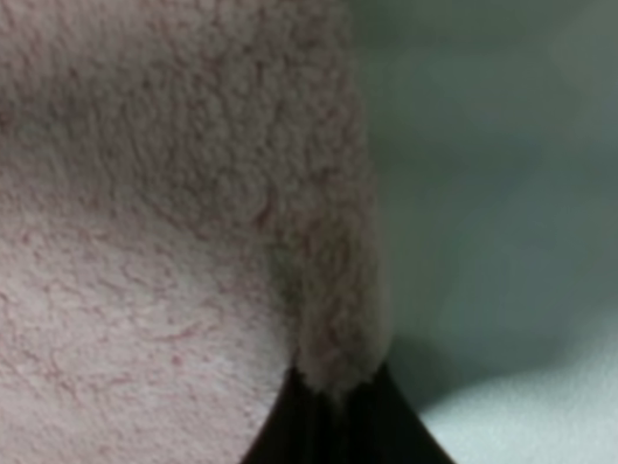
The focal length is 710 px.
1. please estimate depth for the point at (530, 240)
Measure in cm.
The camera is 10.4 centimeters from the point at (530, 240).
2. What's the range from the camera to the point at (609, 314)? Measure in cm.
Around 10.7 centimeters.
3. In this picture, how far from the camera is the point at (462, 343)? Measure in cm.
11.4 centimeters from the camera.
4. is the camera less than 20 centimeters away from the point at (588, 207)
Yep.
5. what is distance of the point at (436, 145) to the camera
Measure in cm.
Roughly 10.0 centimeters.
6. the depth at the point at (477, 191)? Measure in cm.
About 10.2 centimeters.
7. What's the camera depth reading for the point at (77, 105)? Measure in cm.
Somewhere near 9.3 centimeters.
